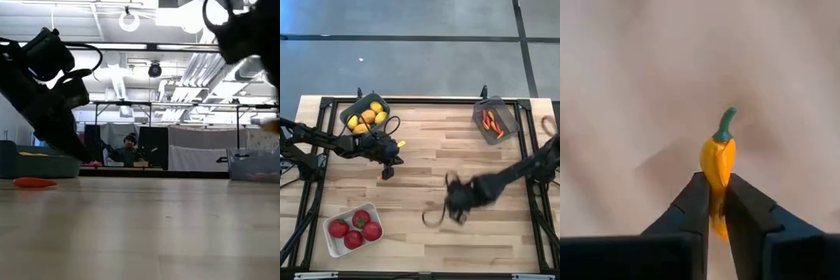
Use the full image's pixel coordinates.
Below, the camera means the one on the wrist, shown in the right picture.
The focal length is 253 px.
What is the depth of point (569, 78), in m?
0.162
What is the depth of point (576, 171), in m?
0.175
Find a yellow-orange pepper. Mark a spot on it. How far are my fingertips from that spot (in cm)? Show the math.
Where the fingertips would meet: pixel (721, 183), depth ≈ 10.9 cm
Yellow-orange pepper: pixel (719, 159), depth ≈ 10.2 cm
Ahead = object depth − fingertip depth = 10.2 − 10.9 = -0.7 cm
Right of the fingertips ≈ -0.2 cm
Down from the fingertips ≈ -1.1 cm
Distance = √(ahead² + right² + down²) = √((-0.7)² + (-0.2)² + (-1.1)²) = 1.3 cm
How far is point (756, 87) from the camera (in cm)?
15.5
